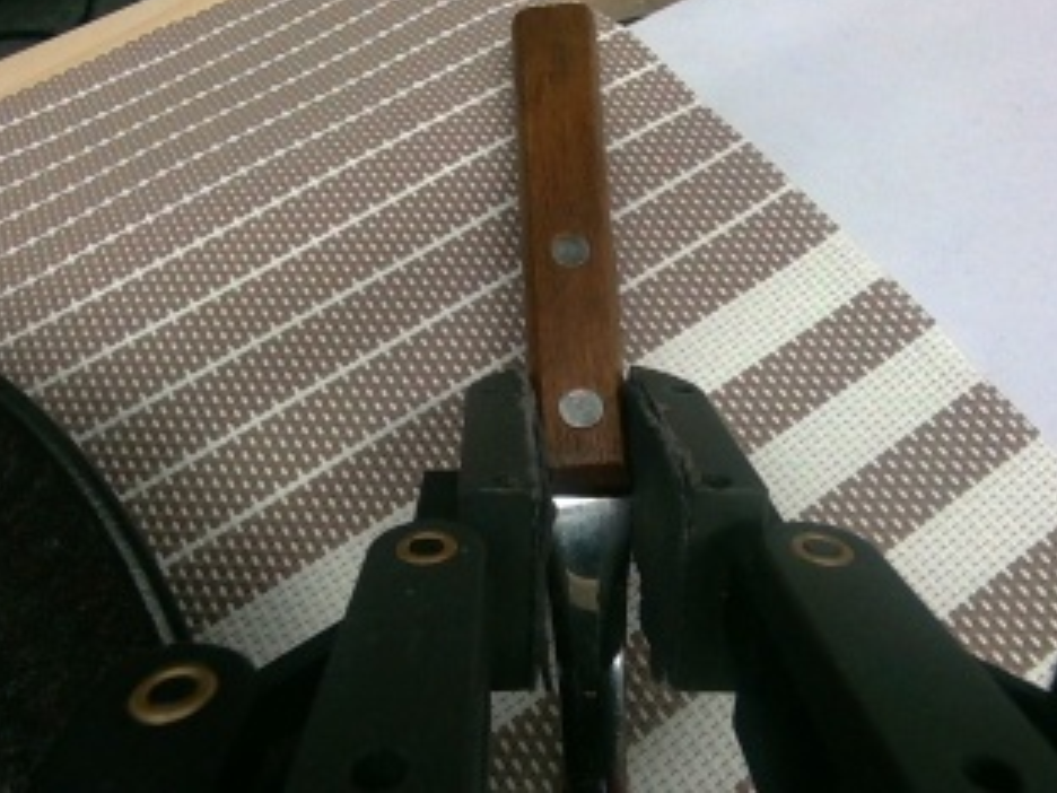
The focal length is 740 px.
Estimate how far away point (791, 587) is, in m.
0.063
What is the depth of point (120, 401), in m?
0.120
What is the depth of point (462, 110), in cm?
14.3
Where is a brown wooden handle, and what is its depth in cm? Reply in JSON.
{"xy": [570, 286], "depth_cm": 9.8}
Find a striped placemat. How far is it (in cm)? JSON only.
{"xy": [201, 232], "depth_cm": 13.4}
